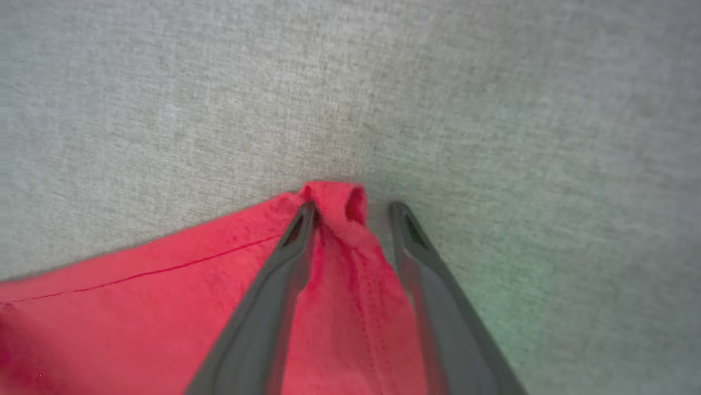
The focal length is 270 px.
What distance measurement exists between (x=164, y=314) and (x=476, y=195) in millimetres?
139

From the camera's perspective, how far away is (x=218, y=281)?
11.0cm

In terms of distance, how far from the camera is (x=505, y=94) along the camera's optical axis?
0.075m

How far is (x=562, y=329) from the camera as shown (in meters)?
0.089

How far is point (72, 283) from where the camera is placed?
0.411 feet

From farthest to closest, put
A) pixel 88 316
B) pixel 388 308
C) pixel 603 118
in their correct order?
pixel 88 316, pixel 388 308, pixel 603 118

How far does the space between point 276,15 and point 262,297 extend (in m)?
0.082

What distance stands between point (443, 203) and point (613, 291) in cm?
6.3

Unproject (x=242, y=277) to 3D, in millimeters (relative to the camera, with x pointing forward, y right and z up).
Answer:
(108, -44, -34)

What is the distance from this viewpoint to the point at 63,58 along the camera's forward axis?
9.7cm

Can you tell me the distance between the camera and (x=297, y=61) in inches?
3.25

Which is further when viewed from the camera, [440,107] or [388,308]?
[388,308]

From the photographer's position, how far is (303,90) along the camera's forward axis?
8.4 cm

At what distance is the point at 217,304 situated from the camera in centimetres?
11.2

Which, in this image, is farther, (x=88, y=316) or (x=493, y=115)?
(x=88, y=316)

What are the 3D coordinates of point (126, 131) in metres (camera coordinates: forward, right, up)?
(0.099, -0.085, 0.024)

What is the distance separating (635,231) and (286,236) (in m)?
0.108

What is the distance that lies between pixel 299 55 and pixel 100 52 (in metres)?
0.078

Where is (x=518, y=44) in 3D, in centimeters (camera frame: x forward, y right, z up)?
(7.2, 4.7, 4.1)

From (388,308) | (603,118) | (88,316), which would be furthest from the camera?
(88,316)

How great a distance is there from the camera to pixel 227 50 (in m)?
0.086

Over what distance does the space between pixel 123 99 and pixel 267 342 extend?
10.2 centimetres

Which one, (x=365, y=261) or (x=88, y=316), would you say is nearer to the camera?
(x=365, y=261)
